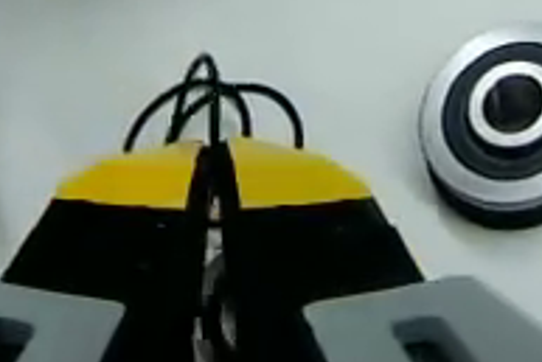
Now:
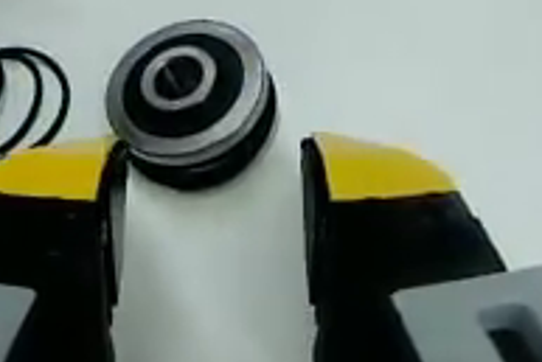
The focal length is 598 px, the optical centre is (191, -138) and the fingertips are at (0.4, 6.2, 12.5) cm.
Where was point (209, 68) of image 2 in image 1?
out of view
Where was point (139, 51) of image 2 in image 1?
[444, 72]
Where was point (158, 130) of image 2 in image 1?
[485, 162]
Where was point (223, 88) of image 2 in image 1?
out of view
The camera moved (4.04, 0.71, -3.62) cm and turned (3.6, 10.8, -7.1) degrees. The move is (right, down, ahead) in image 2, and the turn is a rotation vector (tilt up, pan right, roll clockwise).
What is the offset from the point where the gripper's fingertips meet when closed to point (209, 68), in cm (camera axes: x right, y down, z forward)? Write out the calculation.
In image 1: out of view, so can't triangulate
Estimated depth ≈ 14.0 cm
Right of the camera ≈ 0.4 cm
Down from the camera ≈ 5.0 cm
From the fingertips = (right, down, depth) - fingertips = (0.4, 5.0, 14.0) - (0.4, 6.2, 12.5) = (0.0, -1.2, 1.5) cm
If I closed now, would that point be between the fingertips? maybe
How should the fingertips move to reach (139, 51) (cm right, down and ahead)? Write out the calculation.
In image 1: (444, 72)
Lens distortion: too large to triangulate
Estimated depth ≈ 15.3 cm
Right of the camera ≈ -1.4 cm
Down from the camera ≈ 5.0 cm
From the fingertips = (right, down, depth) - fingertips = (-1.4, 5.0, 15.3) - (0.4, 6.2, 12.5) = (-1.8, -1.2, 2.8) cm
If I closed now, would that point be between the fingertips? no
